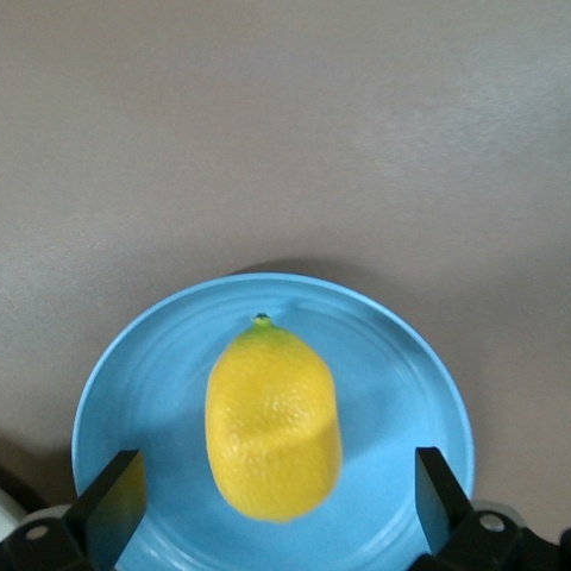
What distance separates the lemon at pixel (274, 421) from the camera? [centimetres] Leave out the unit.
17.9
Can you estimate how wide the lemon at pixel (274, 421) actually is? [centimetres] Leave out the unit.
5.5
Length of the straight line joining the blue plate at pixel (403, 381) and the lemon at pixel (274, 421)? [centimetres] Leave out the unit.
7.5
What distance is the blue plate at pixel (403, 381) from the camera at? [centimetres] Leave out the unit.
22.4
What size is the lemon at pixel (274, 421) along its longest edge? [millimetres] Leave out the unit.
88
